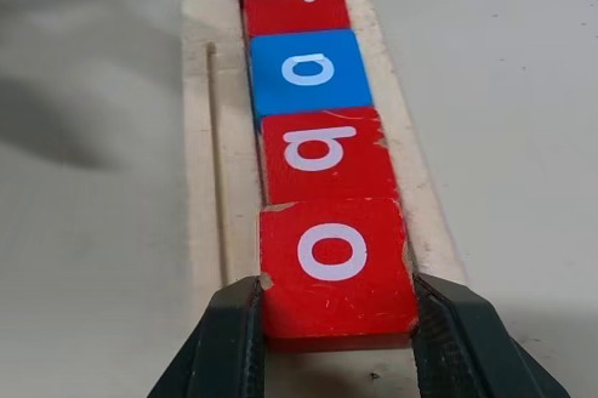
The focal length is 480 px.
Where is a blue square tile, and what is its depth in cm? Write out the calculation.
Pixel: (305, 72)
Edge pixels: (251, 79), (363, 64)
Size in the image = √((363 − 251)² + (79 − 64)²) = 113 px
Physical size ≈ 3.2 cm
Depth = focal length × physical size ÷ size in the image = 480 × 3.2 ÷ 113 = 13.6 cm
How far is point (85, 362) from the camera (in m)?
0.10
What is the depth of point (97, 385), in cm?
10.1
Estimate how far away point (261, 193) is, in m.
0.12
